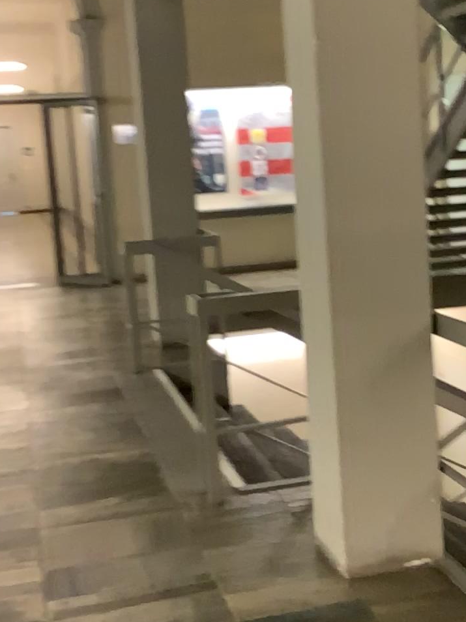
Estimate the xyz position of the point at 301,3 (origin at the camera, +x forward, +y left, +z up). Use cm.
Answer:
(340, -22, 101)

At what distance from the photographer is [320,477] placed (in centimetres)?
373

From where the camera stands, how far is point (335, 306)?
3.63 m

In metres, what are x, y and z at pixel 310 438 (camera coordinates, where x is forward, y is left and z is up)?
(3.75, -0.28, -0.45)

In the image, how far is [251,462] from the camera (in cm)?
475

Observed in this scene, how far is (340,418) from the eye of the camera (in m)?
3.64

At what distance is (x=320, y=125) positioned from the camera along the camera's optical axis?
354cm

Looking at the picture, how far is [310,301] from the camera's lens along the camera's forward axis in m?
3.62

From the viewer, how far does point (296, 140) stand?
347 centimetres

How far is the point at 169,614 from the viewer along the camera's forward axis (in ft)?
11.5

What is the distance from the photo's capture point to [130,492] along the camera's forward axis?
15.6 feet
